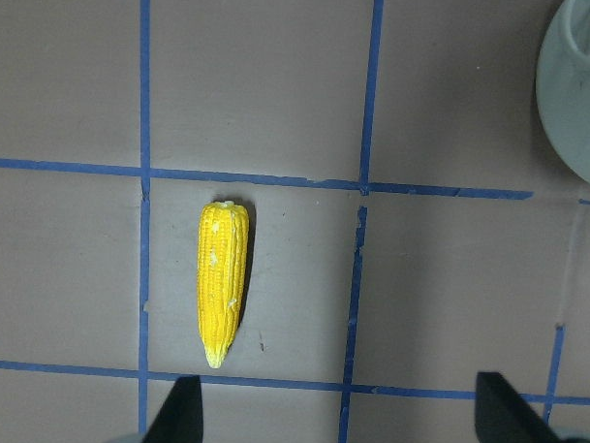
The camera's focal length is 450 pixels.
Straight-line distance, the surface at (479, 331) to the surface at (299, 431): 23.7 cm.
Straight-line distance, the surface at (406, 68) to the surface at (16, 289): 48.4 cm.
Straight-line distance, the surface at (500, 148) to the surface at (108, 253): 43.4 cm.
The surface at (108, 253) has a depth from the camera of 50.0 cm.
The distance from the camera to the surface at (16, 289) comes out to 50.9 cm.
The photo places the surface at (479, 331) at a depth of 50.1 cm.
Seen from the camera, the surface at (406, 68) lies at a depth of 45.6 cm.
